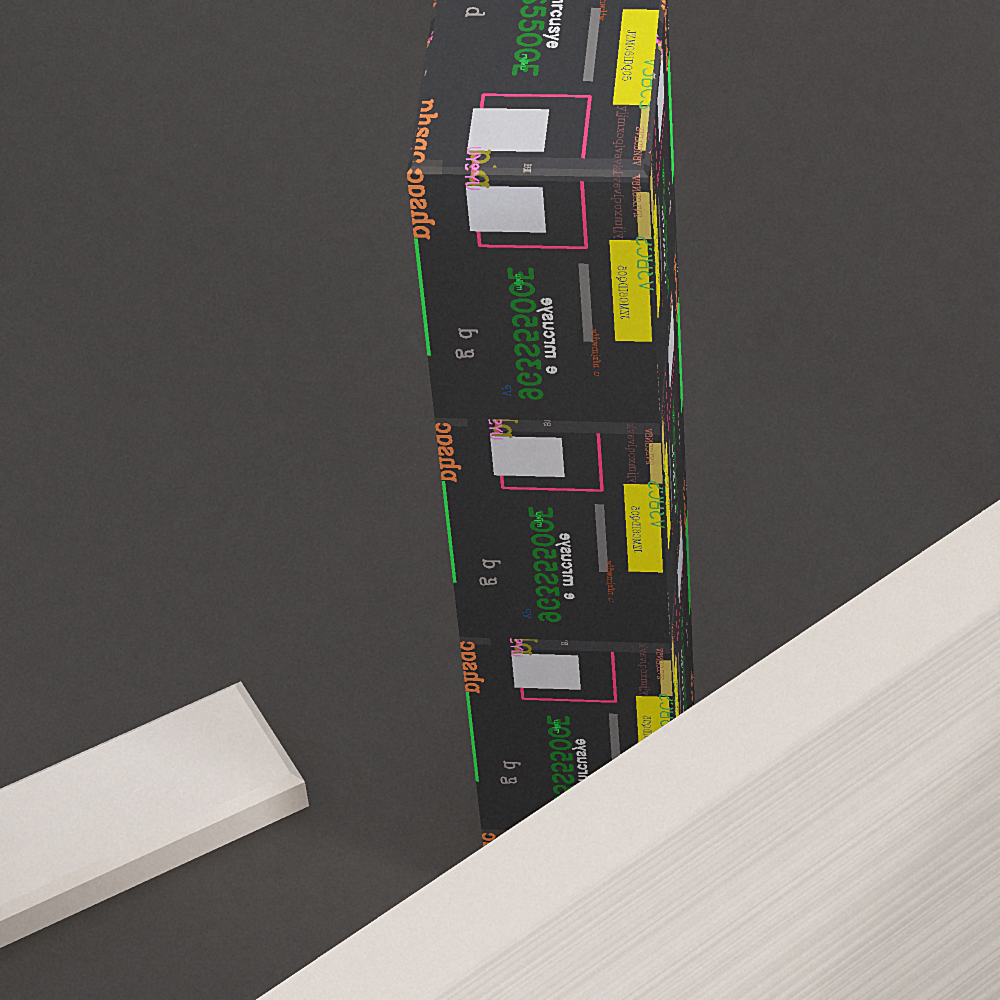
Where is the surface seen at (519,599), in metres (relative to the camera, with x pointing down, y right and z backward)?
(0.018, 0.003, -0.644)

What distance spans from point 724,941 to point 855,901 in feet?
0.085

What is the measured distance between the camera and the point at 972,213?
2.734 feet

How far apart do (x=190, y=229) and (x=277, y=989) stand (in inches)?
17.03

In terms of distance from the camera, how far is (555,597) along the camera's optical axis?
643 mm

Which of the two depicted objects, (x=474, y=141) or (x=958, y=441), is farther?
(x=958, y=441)

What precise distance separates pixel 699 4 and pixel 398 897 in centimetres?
27.3

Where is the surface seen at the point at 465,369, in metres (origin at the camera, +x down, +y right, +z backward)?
(-0.022, -0.006, -0.601)

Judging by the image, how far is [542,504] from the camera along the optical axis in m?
0.625

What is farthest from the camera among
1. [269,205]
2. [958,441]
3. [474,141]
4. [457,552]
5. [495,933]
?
[269,205]

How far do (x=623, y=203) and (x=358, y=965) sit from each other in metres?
0.173

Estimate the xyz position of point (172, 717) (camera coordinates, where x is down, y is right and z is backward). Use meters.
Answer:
(0.044, -0.066, -0.734)

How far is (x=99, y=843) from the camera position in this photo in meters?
0.714

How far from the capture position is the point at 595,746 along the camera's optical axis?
2.212 ft

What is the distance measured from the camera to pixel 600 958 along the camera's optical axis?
454 mm

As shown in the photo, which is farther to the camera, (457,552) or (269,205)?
(269,205)

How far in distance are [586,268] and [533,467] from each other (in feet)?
0.161

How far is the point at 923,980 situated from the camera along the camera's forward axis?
0.519 metres

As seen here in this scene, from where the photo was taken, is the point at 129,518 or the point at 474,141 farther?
the point at 129,518

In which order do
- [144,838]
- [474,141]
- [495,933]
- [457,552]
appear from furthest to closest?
[144,838] → [457,552] → [474,141] → [495,933]

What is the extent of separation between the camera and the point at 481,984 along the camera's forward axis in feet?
1.441

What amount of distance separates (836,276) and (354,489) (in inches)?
4.85

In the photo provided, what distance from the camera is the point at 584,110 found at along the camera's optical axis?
575 millimetres
